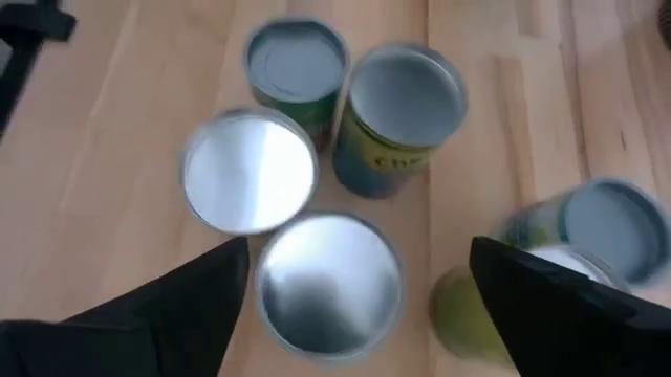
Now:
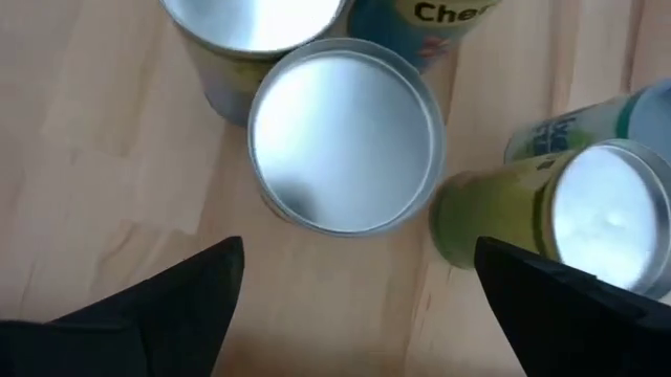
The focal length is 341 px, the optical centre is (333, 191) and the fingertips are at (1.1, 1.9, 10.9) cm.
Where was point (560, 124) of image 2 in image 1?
[523, 219]
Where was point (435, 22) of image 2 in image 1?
[393, 168]
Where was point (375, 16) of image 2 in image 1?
[353, 164]
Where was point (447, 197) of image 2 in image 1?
[440, 294]
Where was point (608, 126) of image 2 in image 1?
[553, 225]
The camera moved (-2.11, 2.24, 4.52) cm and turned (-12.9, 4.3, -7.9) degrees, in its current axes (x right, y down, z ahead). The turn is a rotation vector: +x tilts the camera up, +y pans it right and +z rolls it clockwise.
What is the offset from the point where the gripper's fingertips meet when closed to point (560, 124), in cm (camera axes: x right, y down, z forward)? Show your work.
Same point in image 1: (523, 219)
Lens distortion: small
Corrected for the turn = (523, 219) rotated by (12.9, -4.3, 7.9) degrees = (490, 166)
Shift in x = 490 - 560 = -70 px
Pixels from centre = 490 - 333 = 157 px
Depth = (focal length * move right - pixels from centre * move ahead) / shift = (341 * (-2.11) - 157 * 4.52) / (-70) = (-719.51 - 709.64) / (-70) = -1429.15 / (-70) = 20.4 cm
Right of the camera ≈ 13.8 cm
Down from the camera ≈ -4.1 cm
Offset = (right, down, depth) - fingertips = (13.8, -4.1, 20.4) - (1.1, 1.9, 10.9) = (12.7, -6.0, 9.5) cm
Between the fingers? no
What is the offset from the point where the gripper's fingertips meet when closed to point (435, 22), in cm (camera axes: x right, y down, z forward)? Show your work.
Same point in image 1: (393, 168)
Lens distortion: small
Corrected for the turn = (393, 168) rotated by (12.9, -4.3, 7.9) degrees = (377, 96)
Shift in y = 96 - 22 = 74 px
Pixels from centre = 96 - 191 = -95 px
Depth = (focal length * move down - pixels from centre * move ahead) / shift = (341 * 2.24 - (-95) * 4.52) / 74 = (763.84 - (-429.4)) / 74 = 1193.24 / 74 = 16.1 cm
Right of the camera = (x - centre x) * depth / focal length = (435 - 333) * 16.1 / 341 = 4.8 cm
Down from the camera = (y - centre y) * depth / focal length = (22 - 191) * 16.1 / 341 = -8.0 cm
Offset = (right, down, depth) - fingertips = (4.8, -8.0, 16.1) - (1.1, 1.9, 10.9) = (3.7, -9.9, 5.2) cm
Between the fingers? no
